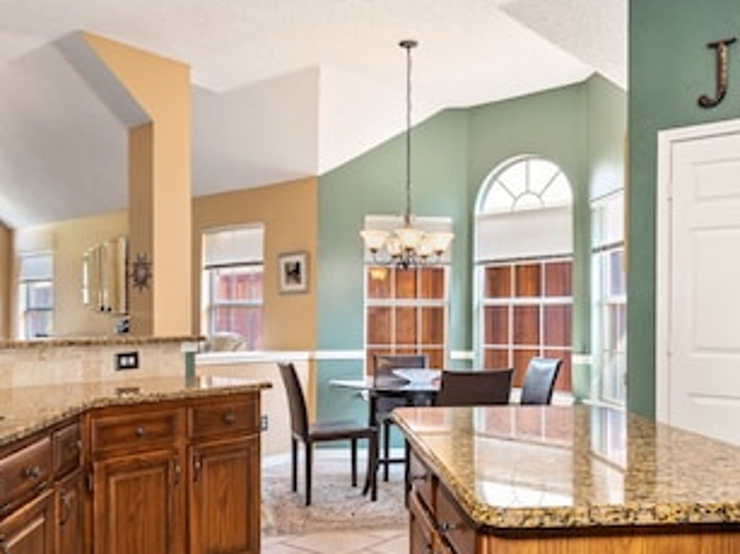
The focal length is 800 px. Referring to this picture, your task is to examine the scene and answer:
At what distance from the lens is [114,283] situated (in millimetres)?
8116

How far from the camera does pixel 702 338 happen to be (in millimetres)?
3526

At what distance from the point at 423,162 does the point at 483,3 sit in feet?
9.19

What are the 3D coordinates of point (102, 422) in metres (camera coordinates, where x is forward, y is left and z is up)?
(2.81, 0.95, -0.52)

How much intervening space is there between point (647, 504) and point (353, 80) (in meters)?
5.12

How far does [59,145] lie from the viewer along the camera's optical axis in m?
7.00

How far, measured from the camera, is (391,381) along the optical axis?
5450mm

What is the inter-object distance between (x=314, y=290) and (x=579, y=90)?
273 centimetres

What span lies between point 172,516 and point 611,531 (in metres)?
2.16

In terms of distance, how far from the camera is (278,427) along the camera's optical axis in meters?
6.62

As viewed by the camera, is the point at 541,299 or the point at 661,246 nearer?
the point at 661,246

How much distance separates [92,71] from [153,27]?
2.04ft

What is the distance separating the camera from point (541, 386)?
5257mm

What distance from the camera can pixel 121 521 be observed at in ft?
9.31

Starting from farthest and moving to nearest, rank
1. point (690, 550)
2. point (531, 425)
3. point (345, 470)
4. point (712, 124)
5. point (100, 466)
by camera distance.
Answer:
1. point (345, 470)
2. point (712, 124)
3. point (100, 466)
4. point (531, 425)
5. point (690, 550)

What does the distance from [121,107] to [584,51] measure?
2.84 metres

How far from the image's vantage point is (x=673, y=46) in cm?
371

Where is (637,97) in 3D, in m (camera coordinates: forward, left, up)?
(3.85, -1.27, 0.85)

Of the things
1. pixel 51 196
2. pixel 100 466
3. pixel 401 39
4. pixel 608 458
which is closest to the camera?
pixel 608 458

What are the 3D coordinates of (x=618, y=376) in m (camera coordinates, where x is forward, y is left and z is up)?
(5.63, -1.76, -0.72)

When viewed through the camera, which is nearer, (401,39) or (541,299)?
(401,39)

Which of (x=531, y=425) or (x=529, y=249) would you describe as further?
(x=529, y=249)

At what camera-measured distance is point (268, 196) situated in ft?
24.0
